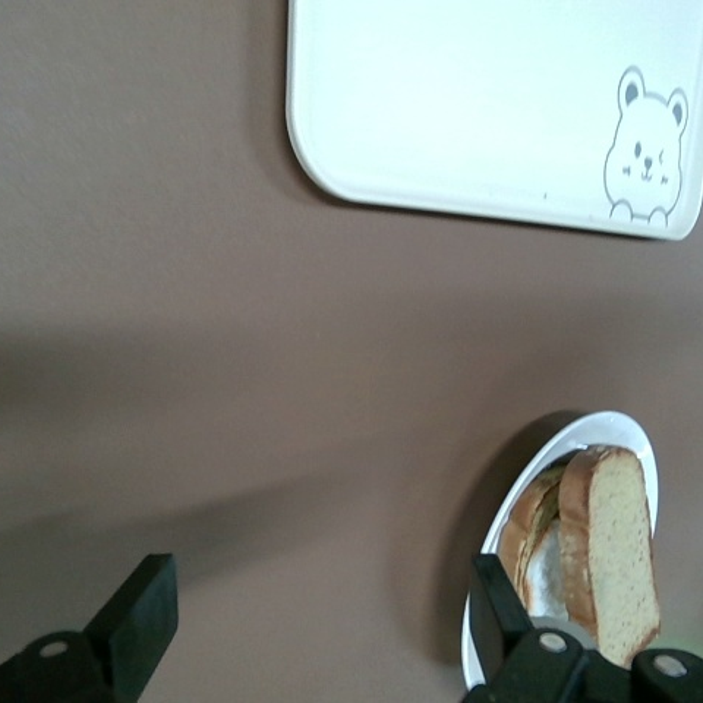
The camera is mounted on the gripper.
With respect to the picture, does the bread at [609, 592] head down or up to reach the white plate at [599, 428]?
Up.

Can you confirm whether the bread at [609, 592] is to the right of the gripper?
Yes.

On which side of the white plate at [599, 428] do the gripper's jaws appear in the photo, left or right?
Left.

